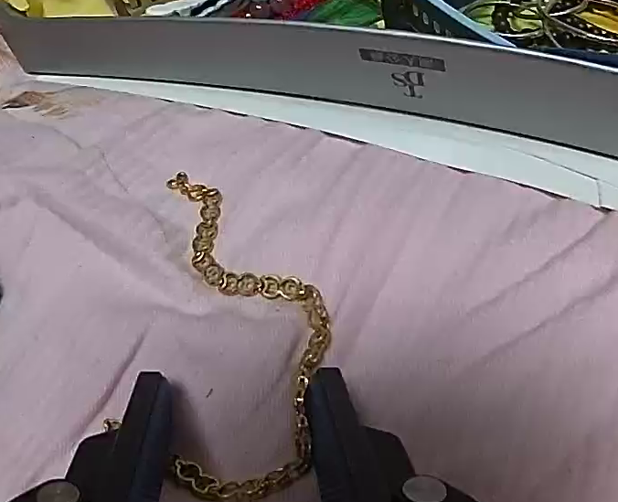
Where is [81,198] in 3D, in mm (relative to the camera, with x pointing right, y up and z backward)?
(-71, 16, -166)

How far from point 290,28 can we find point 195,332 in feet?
0.285

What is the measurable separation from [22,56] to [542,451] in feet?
0.800

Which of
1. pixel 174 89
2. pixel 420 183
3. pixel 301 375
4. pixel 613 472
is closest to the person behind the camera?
pixel 613 472

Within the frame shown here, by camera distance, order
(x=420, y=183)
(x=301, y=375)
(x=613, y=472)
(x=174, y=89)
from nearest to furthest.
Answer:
1. (x=613, y=472)
2. (x=301, y=375)
3. (x=420, y=183)
4. (x=174, y=89)

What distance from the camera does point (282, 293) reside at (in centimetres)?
13.7

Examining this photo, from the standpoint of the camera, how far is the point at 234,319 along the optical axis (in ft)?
0.439

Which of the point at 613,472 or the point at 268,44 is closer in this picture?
the point at 613,472

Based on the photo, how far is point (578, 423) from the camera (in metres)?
0.105

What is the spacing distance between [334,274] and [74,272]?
0.073 metres

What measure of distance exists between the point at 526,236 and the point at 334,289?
0.167 feet

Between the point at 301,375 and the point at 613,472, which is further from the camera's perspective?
the point at 301,375

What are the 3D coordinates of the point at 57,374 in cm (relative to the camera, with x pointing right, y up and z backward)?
(-6.3, -3.2, -12.9)

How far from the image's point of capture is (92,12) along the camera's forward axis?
0.784 ft

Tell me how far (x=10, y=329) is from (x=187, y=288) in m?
0.052

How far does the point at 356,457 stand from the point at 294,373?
0.118 feet

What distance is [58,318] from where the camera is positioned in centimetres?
14.0

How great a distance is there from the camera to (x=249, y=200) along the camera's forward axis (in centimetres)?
15.6

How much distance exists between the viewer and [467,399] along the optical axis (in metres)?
0.113

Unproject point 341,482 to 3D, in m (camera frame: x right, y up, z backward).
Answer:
(0.006, -0.038, -0.087)

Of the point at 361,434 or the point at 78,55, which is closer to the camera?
the point at 361,434

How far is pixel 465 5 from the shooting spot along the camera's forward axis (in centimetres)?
18.0

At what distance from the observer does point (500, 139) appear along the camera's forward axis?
15.5cm
